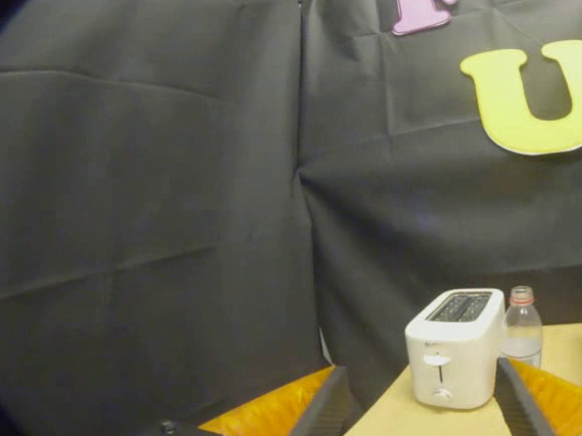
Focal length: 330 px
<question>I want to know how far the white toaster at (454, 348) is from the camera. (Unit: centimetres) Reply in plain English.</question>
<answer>The distance between the lens and the white toaster at (454, 348) is 38.3 centimetres.</answer>
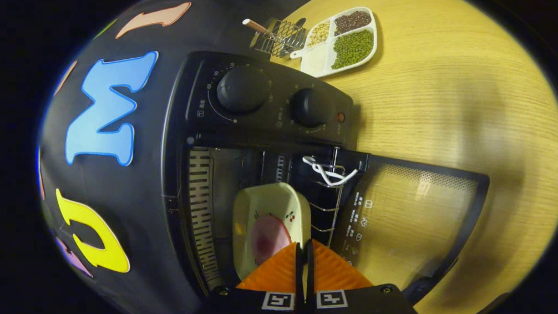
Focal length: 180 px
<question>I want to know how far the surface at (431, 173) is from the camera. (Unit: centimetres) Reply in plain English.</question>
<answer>The distance between the lens and the surface at (431, 173) is 10.9 centimetres.</answer>
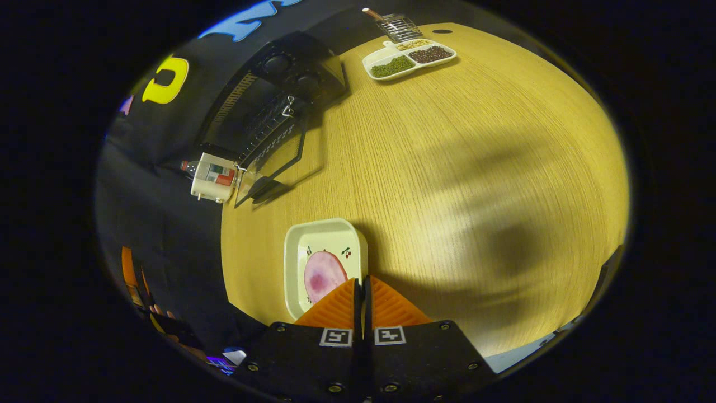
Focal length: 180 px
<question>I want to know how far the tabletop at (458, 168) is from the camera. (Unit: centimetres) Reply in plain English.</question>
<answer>The distance between the lens and the tabletop at (458, 168) is 13.9 centimetres.</answer>
